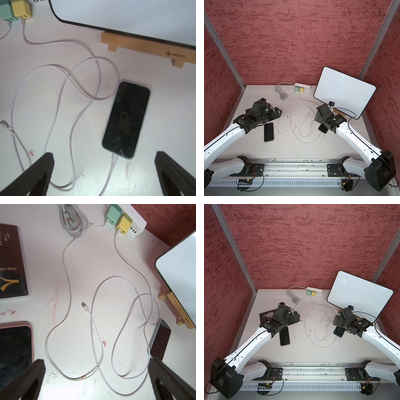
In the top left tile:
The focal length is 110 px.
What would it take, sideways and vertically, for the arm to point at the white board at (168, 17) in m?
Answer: 0.108 m right; 0.117 m up
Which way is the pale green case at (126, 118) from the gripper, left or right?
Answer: Right
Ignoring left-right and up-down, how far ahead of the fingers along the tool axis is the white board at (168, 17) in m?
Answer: 0.157 m
